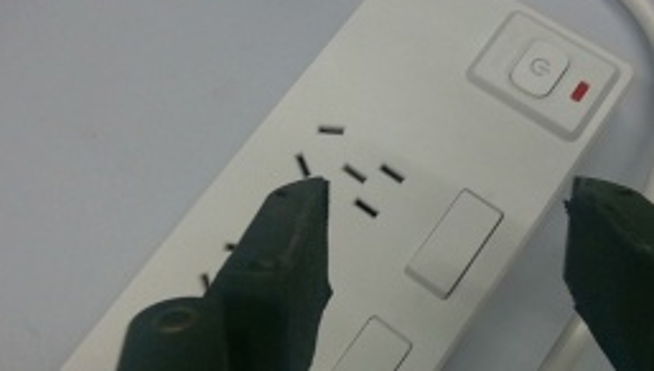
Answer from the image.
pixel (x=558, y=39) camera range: 0.160 m
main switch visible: Yes
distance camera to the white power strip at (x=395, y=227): 0.156 m
